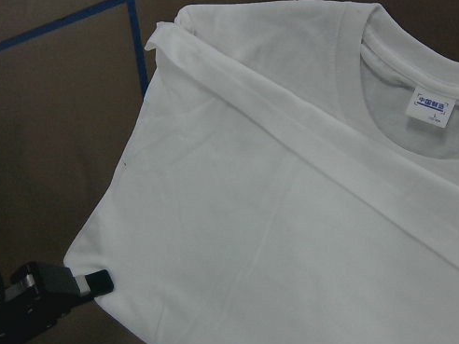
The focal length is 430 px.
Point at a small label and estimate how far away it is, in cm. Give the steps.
Pixel: (430, 107)
Edges: (409, 99), (450, 114)
Span in pixels = sqrt((450 - 409)^2 + (114 - 99)^2) = 44 px
Physical span: about 2.9 cm
Depth = focal length * physical span / span in pixels = 430 * 2.9 / 44 = 28.3 cm
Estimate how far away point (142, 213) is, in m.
0.403
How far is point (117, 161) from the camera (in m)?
0.442
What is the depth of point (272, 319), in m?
0.345
